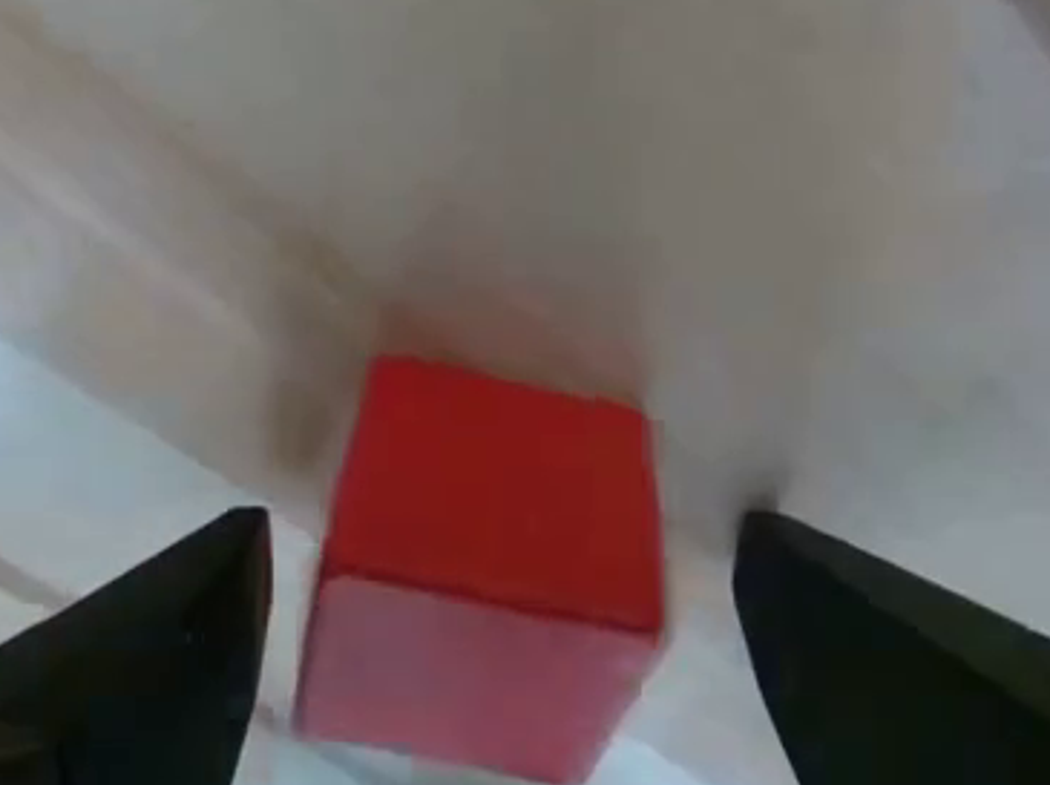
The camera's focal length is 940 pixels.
how wide the small red block at 481,573 is? No need to be exact.
0.03 m.
How far back from the lens is the small red block at 481,573? No need to be exact.
0.09 m.
